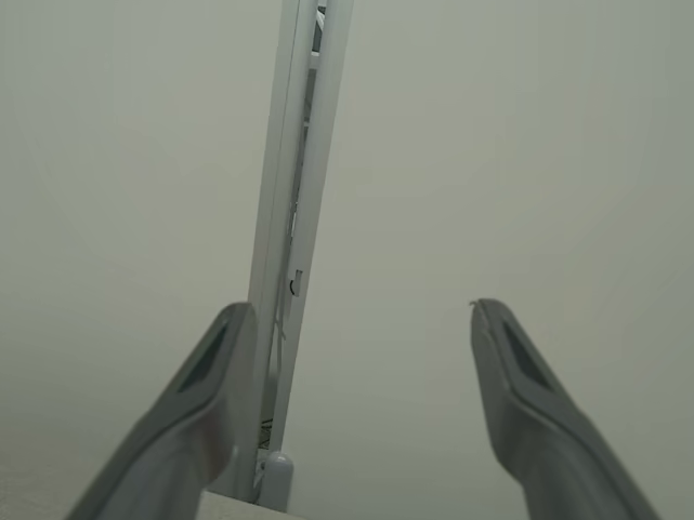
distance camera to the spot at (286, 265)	0.671m
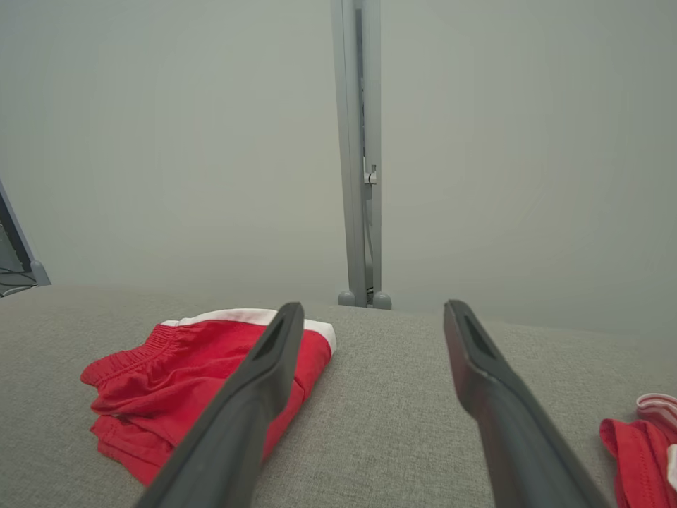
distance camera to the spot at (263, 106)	0.664m
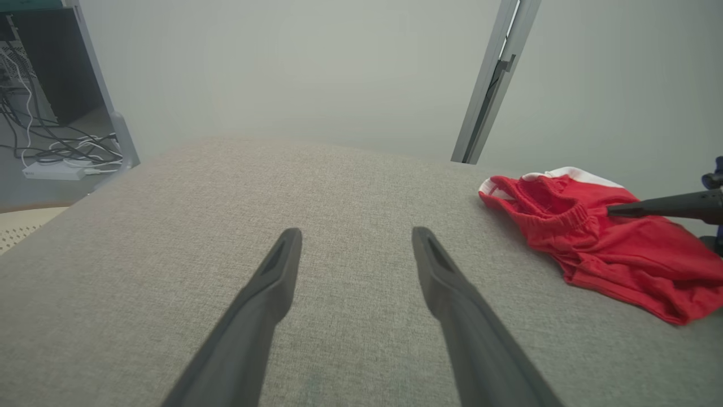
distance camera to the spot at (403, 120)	0.675m
